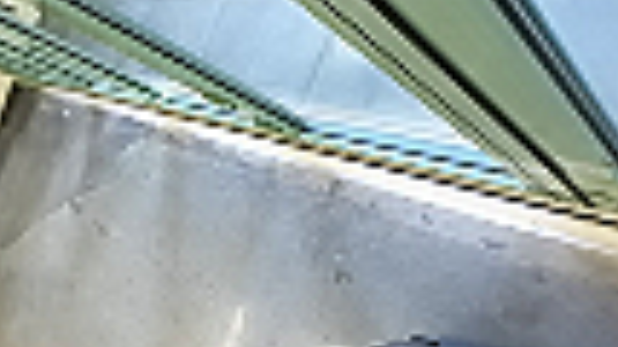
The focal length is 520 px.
Q1. Distance from the point at [25, 268] to the point at [251, 280] (m)?
A1. 1.73 metres.

Q2. Distance from the point at [112, 257] to the point at [141, 164] (m)?
A2. 0.44 metres.

Q3. Distance from the point at [106, 26] to the point at [89, 187] (m)?
A3. 1.71 metres.

Q4. Estimate how far from the lens the point at [251, 280] is. Answer in m.
A4. 1.76 metres.

